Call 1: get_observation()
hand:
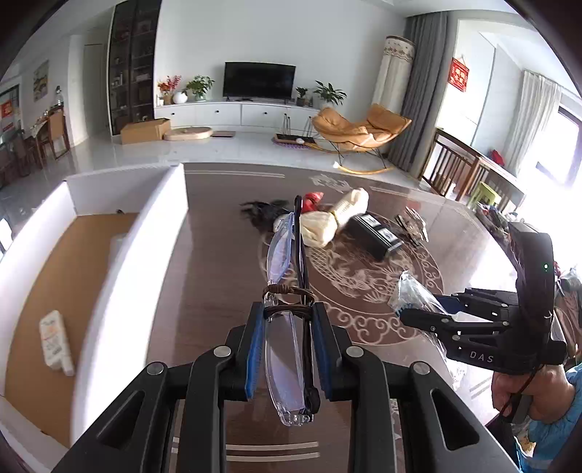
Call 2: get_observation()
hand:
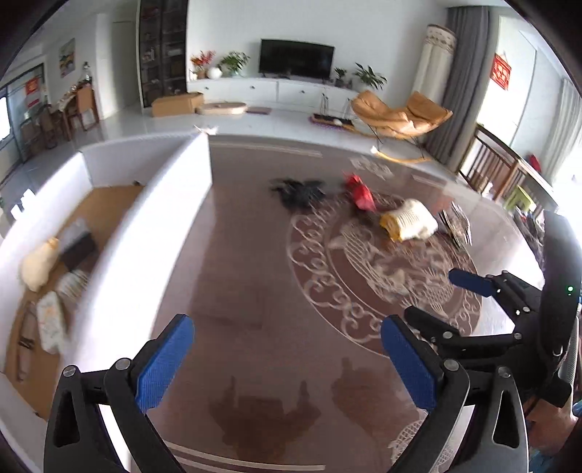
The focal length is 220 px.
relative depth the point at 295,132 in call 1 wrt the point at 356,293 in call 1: 84.0 inches
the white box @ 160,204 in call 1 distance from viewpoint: 10.5 inches
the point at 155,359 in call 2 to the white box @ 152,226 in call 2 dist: 6.5 inches
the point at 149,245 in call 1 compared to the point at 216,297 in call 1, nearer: the point at 149,245 in call 1
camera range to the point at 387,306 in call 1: 12.0 inches
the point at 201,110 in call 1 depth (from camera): 86.4 inches
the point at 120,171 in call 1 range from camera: 12.3 inches
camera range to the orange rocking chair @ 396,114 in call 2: 52.2 inches
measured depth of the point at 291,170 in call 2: 16.6 inches
